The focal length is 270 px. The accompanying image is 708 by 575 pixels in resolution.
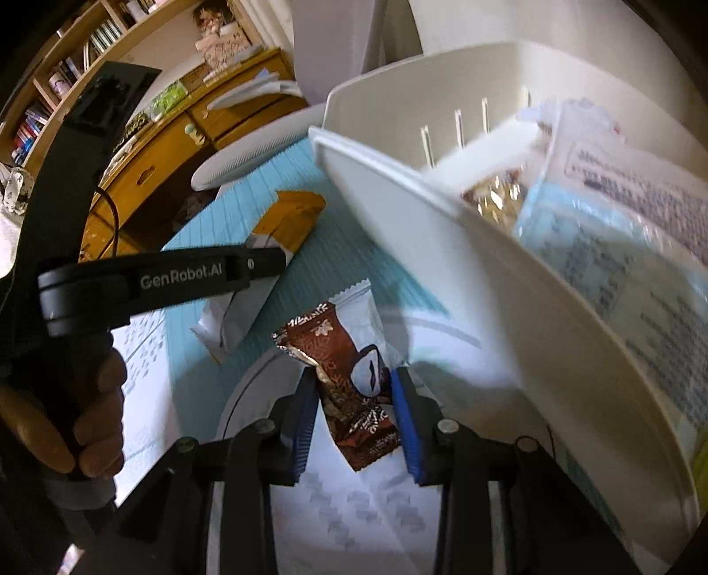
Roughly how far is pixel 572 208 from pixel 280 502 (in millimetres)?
200

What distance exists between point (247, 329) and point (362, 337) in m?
0.082

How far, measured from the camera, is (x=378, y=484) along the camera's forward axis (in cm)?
11.2

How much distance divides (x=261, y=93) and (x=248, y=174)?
0.595 m

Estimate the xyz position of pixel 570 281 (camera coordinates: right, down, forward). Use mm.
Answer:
(77, -8, 74)

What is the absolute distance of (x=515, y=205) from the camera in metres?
0.108

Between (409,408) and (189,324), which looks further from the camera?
(189,324)

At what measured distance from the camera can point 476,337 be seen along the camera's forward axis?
122mm

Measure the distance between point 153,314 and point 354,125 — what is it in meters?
0.250

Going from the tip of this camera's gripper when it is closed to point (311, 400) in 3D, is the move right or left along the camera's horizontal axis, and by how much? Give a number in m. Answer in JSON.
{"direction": "left", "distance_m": 0.018}

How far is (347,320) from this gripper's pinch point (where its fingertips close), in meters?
0.032

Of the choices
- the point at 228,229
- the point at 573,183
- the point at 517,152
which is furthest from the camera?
the point at 228,229

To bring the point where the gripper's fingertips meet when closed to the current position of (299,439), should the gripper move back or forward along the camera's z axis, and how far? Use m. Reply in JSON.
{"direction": "back", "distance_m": 0.053}

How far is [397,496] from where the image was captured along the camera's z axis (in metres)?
0.107

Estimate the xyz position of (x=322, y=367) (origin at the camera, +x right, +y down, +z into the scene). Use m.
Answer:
(-0.014, 0.027, 0.112)

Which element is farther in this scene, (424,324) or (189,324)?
(189,324)

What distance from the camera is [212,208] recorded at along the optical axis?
256 millimetres

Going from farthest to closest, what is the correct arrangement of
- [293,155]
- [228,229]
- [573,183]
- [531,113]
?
[293,155]
[228,229]
[531,113]
[573,183]

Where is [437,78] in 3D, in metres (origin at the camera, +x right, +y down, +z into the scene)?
(0.054, -0.150, 0.126)

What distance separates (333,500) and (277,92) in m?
0.984

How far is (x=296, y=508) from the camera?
0.379 ft

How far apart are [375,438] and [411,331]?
5.8 cm

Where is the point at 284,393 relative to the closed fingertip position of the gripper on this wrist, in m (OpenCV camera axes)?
(-0.042, 0.015, 0.017)

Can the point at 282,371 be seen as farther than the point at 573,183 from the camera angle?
Yes

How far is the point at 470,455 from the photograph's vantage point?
0.062 meters

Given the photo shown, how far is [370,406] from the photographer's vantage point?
0.112 meters

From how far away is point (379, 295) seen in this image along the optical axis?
0.506 ft
